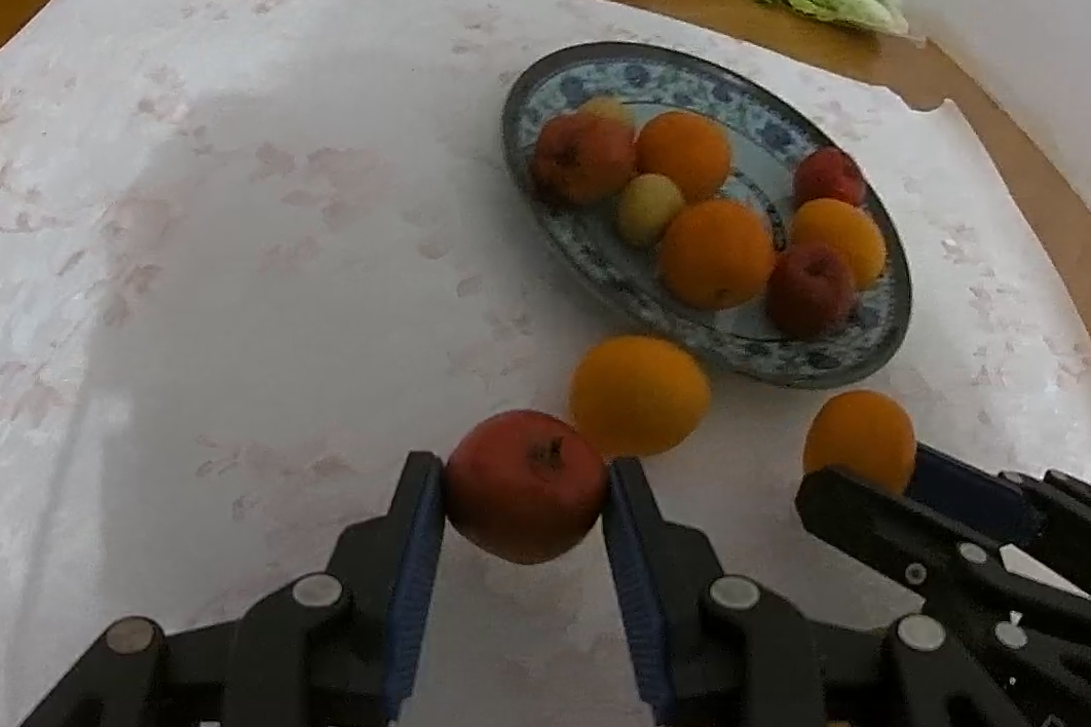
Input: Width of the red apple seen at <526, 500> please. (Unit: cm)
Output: Approximately 2.8 centimeters.
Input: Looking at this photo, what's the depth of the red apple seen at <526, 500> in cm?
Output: Approximately 10.3 centimeters.
